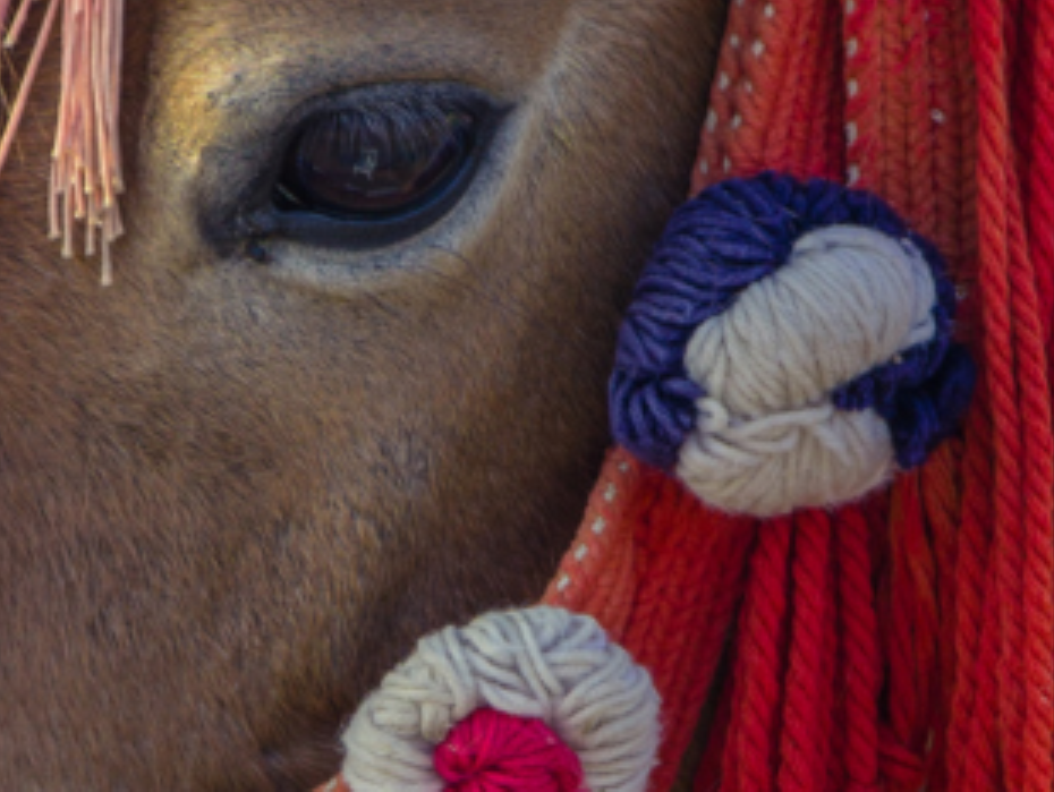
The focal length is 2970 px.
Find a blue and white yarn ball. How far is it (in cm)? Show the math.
Position in the image: (787, 348)
Opposite edges: (610, 409), (950, 290)
Span in pixels = √((950 - 610)² + (409 - 290)²) = 360 px
Actual span ≈ 6.9 cm
Distance = focal length × actual span / span in pixels = 2970 × 6.9 / 360 = 56.9 cm
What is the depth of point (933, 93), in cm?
59.6
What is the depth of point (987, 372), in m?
0.582
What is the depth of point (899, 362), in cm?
57.5
